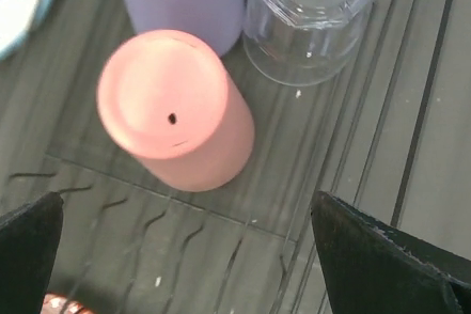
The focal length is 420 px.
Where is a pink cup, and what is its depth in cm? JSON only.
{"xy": [171, 106], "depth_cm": 18.7}
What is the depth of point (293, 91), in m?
0.336
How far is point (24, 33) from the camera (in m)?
0.352
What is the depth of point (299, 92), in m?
0.335
